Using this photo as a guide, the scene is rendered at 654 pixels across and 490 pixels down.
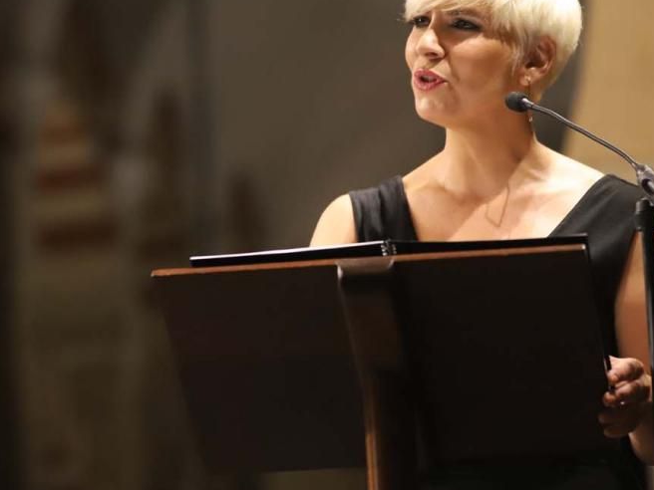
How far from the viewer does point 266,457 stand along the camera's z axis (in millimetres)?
4889

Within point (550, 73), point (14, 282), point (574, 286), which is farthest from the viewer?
point (14, 282)

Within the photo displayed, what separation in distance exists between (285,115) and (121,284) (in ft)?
3.40

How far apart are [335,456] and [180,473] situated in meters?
9.36

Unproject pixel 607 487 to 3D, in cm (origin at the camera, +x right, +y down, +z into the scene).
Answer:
(41, 36, 492)

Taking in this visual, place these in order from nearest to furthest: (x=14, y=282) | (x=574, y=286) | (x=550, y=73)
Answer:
(x=574, y=286), (x=550, y=73), (x=14, y=282)

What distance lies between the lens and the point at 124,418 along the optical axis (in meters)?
14.3

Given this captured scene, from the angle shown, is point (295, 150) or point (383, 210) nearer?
point (383, 210)

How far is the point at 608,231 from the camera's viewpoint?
16.8 ft

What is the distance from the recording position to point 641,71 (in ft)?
34.0

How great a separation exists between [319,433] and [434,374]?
0.94 ft

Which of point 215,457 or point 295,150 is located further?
point 295,150

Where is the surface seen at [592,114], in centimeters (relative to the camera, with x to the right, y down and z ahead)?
(82, -41, 1034)

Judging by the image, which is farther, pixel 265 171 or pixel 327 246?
pixel 265 171

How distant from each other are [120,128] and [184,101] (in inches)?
15.4

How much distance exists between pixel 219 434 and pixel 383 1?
31.9ft

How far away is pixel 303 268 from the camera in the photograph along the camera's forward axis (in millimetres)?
4579

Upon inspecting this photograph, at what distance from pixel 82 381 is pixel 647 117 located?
4598 mm

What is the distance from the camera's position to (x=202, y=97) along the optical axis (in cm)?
1472

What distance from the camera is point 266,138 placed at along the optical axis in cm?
1463

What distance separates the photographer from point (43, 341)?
46.8 ft

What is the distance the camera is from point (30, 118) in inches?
573

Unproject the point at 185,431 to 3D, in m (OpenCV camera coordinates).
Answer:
(-0.60, 0.80, 14.23)
